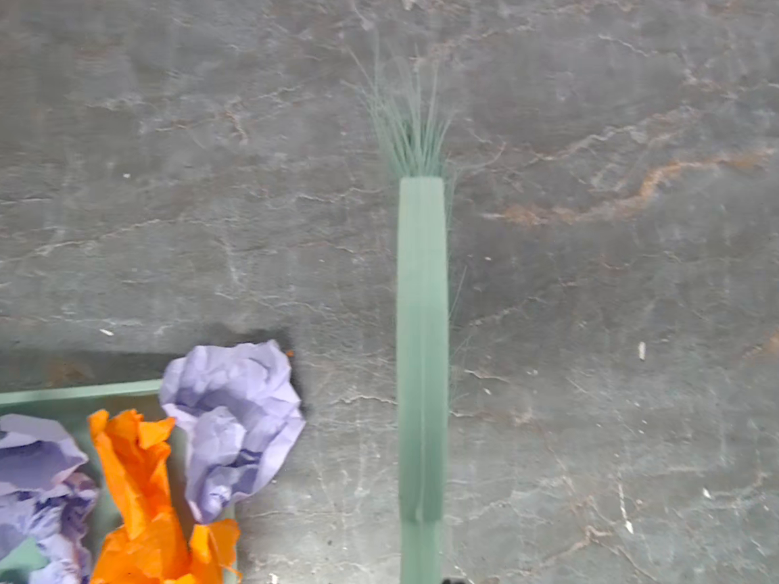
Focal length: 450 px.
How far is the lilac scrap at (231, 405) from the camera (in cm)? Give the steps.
Physical size ≈ 6.7 cm
Edges: (216, 346), (254, 492)
Size in pixels = √((254 - 216)² + (492 - 346)²) = 151 px
Depth = focal length × physical size / size in pixels = 450 × 6.7 / 151 = 20.0 cm
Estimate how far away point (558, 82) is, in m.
0.251
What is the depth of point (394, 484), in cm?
22.9
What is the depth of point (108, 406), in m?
0.214
